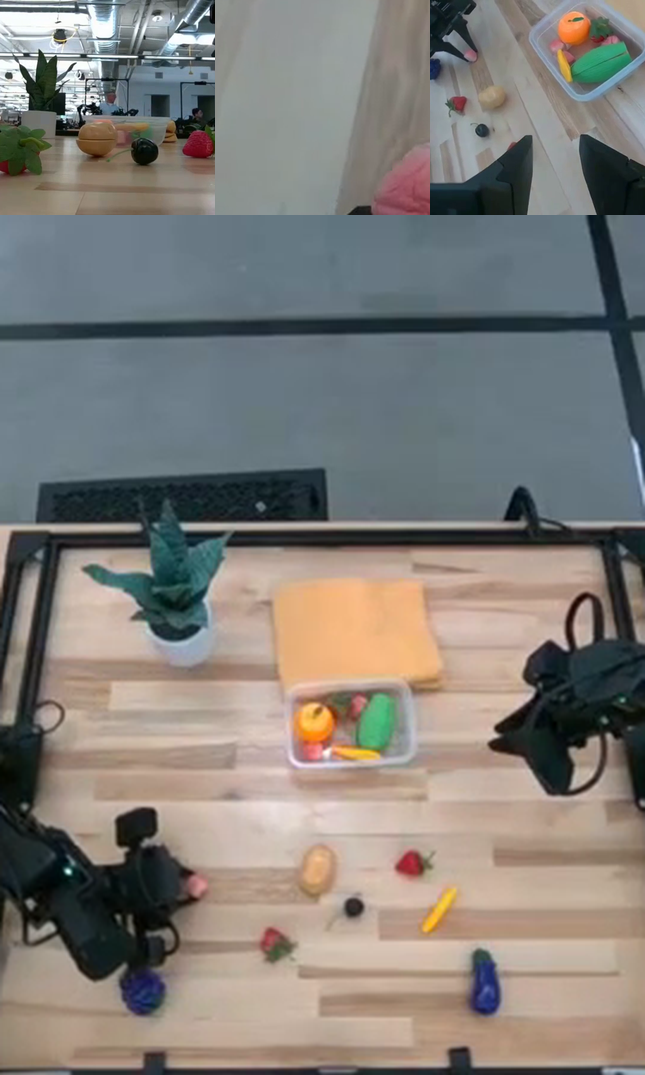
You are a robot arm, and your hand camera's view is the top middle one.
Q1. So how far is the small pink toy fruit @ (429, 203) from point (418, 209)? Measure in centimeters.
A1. It's about 0.3 cm.

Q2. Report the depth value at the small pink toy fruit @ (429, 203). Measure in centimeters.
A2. 9.7 cm, roughly.

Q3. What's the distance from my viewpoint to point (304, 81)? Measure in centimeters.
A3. Maybe 13.8 cm.

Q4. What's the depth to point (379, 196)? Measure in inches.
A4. Roughly 4.1 in from the viewpoint.

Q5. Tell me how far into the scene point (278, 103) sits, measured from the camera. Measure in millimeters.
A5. I'd say 136 mm.

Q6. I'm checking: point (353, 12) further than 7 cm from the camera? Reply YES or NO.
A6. YES

